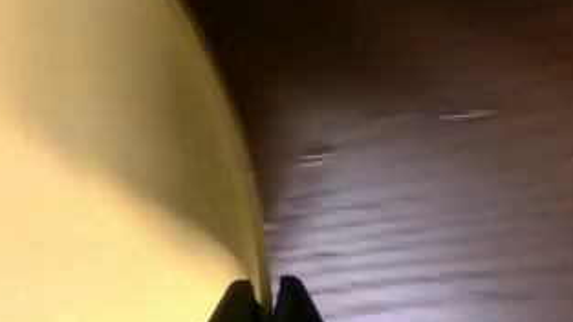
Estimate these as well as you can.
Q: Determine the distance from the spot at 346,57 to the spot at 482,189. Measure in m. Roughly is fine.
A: 0.04 meters.
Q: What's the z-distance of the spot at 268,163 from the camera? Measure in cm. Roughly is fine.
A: 14 centimeters.
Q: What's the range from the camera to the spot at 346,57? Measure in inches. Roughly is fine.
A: 5 inches.
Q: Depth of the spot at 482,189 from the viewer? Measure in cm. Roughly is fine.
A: 13 centimeters.
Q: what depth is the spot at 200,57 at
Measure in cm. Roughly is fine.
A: 13 centimeters.
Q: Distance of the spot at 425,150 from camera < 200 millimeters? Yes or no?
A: Yes.
